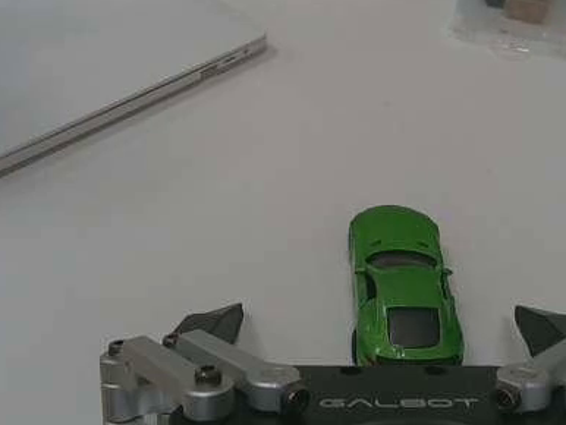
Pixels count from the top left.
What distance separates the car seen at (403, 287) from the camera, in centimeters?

20.5 cm.

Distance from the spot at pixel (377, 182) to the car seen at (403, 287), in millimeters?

83 mm.

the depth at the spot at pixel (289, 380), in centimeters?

12.3 cm.

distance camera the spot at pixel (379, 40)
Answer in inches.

14.4 in.

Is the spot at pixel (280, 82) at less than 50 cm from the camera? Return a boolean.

True

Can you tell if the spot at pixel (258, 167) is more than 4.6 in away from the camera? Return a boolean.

True

